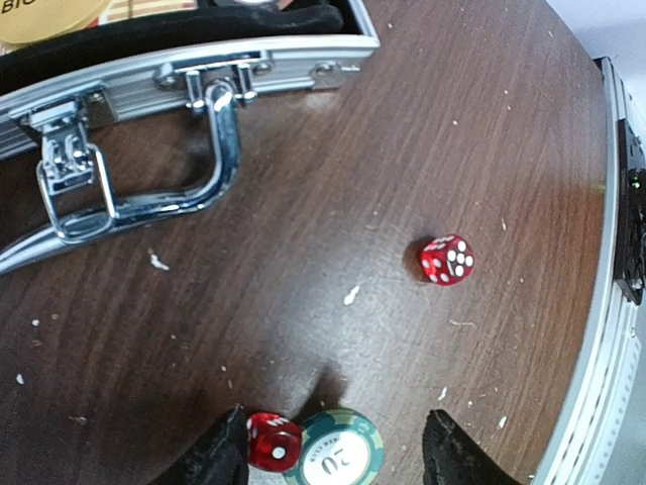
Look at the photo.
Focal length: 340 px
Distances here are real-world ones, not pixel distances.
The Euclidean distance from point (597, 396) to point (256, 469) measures 26.2cm.
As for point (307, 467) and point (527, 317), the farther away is point (527, 317).
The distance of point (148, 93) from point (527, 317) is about 19.9cm.
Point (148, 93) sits 8.5cm from the camera.
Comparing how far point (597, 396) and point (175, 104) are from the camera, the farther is point (597, 396).
